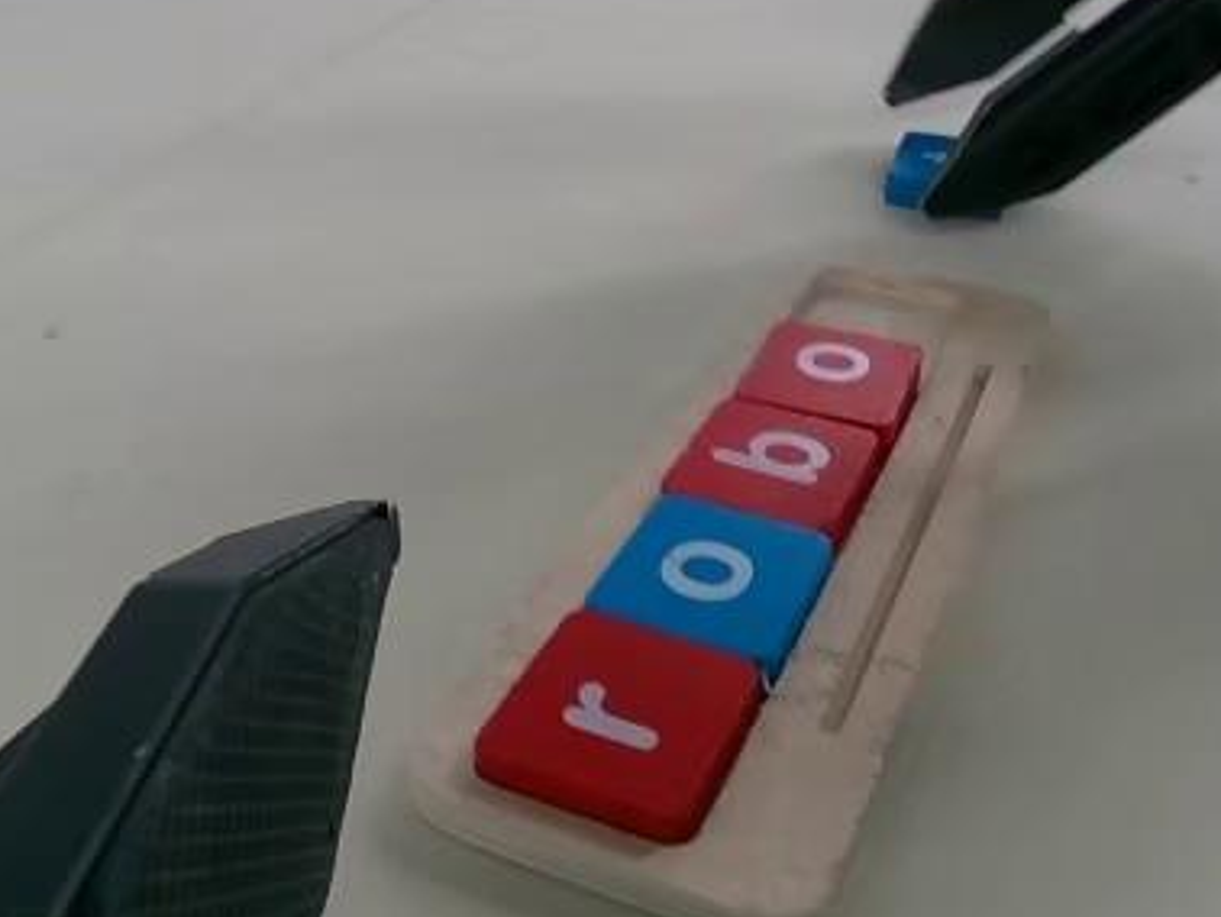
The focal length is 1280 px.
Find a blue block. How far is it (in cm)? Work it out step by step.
Pixel: (721, 579)
Opposite edges: (628, 544), (808, 608)
Span in pixels = √((808 - 628)² + (608 - 544)²) = 191 px
True span ≈ 3.1 cm
Depth = focal length · true span / span in pixels = 1280 · 3.1 / 191 = 20.8 cm
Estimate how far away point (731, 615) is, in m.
0.191
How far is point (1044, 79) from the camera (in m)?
0.298
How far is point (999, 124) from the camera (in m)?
0.305
